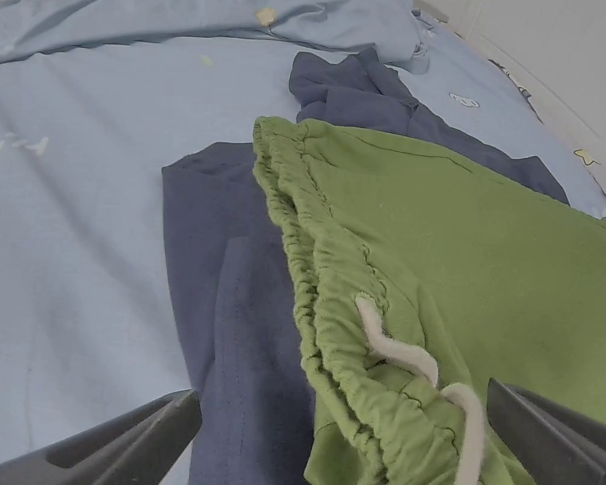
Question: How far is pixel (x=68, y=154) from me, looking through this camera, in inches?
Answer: 8.4

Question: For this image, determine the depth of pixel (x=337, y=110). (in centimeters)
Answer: 24.6

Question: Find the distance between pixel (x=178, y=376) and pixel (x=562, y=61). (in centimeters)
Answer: 74.1

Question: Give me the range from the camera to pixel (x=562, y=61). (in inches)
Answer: 16.2

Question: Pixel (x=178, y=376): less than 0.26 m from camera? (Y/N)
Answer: Y

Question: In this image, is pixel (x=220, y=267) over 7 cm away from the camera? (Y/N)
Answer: Y

